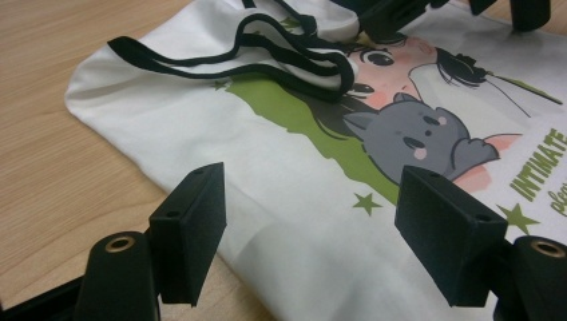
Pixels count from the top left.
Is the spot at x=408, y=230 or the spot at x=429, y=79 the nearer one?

The spot at x=408, y=230 sits closer.

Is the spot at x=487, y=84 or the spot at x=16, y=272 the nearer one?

The spot at x=16, y=272 sits closer.

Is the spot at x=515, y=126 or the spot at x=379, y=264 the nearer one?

The spot at x=379, y=264 sits closer.

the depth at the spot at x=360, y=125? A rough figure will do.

Looks like 7 in.

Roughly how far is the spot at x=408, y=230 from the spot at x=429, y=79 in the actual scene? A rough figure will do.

6 in

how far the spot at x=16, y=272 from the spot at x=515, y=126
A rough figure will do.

Roughly 10 in.

